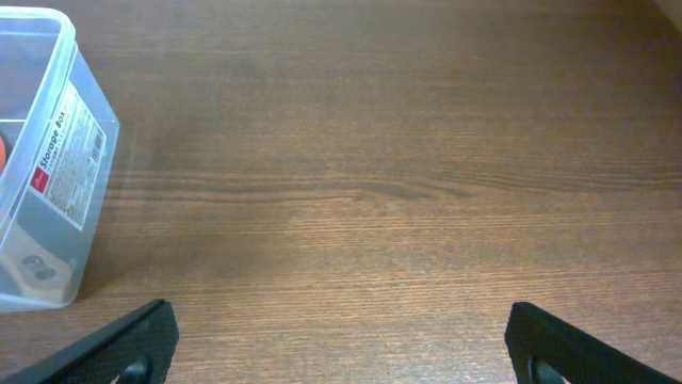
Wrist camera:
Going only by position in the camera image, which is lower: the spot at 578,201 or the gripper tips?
The gripper tips
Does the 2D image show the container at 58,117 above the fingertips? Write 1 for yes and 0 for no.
1
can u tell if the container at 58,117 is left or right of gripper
Left
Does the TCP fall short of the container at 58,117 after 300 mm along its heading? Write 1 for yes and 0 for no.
0
